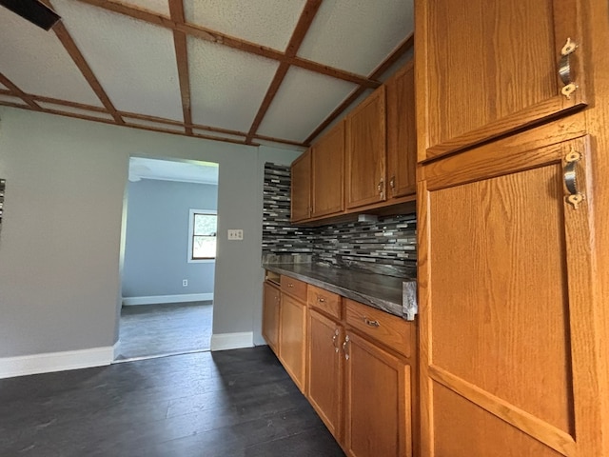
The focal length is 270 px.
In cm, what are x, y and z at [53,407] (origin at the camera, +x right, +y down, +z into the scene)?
(-166, 118, 180)

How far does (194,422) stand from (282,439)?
22.1 inches

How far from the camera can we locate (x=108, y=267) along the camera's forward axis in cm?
250

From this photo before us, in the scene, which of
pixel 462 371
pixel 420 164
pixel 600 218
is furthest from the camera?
pixel 420 164

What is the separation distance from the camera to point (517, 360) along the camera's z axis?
0.61 metres

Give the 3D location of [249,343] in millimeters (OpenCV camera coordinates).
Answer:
(-587, 1230, 2906)

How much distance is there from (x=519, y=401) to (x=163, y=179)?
18.5 ft

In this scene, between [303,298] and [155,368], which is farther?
[155,368]

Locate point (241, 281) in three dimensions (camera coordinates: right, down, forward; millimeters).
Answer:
(-679, 567, 2908)

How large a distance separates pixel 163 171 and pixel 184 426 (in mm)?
4043

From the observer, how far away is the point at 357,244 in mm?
2375

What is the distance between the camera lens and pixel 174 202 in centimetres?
523

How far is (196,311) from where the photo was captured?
4.45 meters

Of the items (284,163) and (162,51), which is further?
(284,163)

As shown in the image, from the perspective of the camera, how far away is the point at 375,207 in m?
1.60

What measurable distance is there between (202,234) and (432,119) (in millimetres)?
5279

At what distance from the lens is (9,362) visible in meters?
2.21

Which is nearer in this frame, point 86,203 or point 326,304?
point 326,304

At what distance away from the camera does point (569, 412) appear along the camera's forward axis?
525 mm

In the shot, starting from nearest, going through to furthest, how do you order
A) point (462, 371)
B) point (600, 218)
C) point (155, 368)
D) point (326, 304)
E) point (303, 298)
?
point (600, 218) → point (462, 371) → point (326, 304) → point (303, 298) → point (155, 368)

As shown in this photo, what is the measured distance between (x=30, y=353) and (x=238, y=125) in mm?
2633

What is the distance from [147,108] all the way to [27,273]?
5.70 ft

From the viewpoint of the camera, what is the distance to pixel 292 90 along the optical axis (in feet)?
6.53
